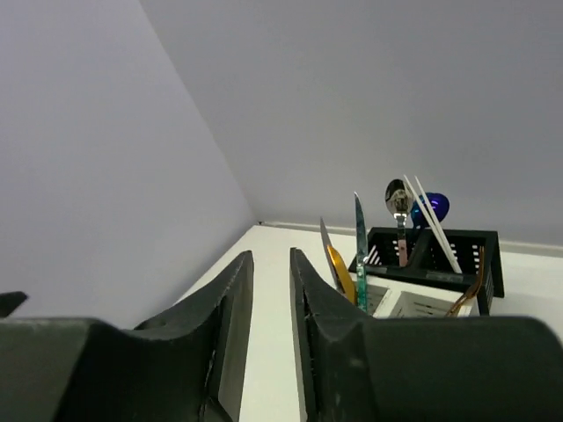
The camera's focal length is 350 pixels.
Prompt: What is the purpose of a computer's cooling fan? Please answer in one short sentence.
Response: It moves air through the computer to carry heat away from its components.

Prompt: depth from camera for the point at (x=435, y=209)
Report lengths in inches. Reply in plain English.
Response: The point at (x=435, y=209) sits about 19.8 inches away.

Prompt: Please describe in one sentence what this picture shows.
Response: Two dark gripper fingers are in front of a white surface on which utensils stand upright in a black and white holder, with plain grey walls behind.

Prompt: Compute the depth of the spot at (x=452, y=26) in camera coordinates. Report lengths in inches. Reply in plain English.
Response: Around 18.9 inches.

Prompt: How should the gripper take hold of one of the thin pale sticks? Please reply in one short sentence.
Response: It should pinch the stick gently near its upper end and lift it straight along its length.

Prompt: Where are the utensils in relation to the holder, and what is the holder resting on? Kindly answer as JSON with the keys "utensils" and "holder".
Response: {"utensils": "in the holder", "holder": "on the white surface"}

